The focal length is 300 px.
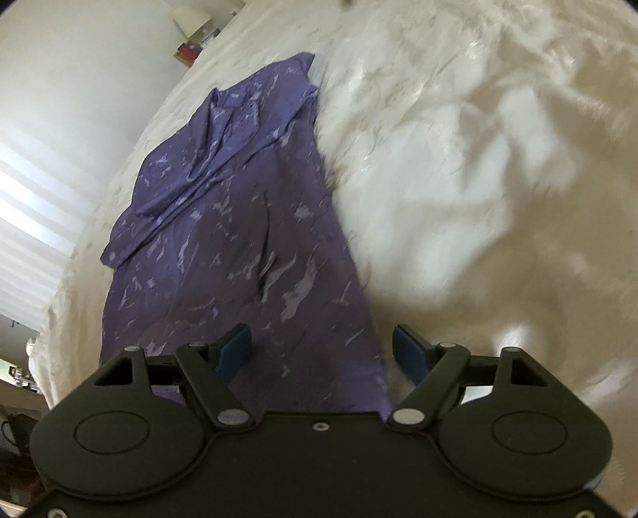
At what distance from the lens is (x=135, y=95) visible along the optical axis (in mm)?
1236

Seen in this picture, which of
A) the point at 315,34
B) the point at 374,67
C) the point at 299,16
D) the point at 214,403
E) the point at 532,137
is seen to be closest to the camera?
the point at 214,403

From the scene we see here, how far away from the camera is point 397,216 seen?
0.584 feet

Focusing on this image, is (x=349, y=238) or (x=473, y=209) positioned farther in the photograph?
(x=349, y=238)

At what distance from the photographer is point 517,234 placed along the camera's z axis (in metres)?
0.13

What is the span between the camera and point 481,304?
135mm

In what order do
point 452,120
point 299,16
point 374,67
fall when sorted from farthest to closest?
1. point 299,16
2. point 374,67
3. point 452,120

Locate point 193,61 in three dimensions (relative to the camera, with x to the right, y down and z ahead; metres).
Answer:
(-0.776, -1.197, 1.290)

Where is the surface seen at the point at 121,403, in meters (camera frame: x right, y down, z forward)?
(-0.050, 0.033, 0.054)

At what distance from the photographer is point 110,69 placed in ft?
3.46

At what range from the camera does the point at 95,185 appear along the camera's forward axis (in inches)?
47.63

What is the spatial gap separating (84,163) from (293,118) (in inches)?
62.38

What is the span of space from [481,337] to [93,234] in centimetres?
85.4

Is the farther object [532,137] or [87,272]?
[87,272]

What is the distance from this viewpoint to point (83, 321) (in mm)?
450

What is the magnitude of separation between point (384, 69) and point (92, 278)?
65.5 centimetres

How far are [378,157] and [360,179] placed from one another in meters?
0.02

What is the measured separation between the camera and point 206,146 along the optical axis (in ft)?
1.16

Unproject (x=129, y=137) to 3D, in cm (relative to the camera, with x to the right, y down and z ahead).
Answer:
(-112.2, -73.9, 129.5)

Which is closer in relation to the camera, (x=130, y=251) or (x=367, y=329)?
(x=367, y=329)

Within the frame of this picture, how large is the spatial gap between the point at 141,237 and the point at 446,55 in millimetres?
437

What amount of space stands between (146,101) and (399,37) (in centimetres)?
171.3

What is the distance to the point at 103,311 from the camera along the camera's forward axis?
404mm
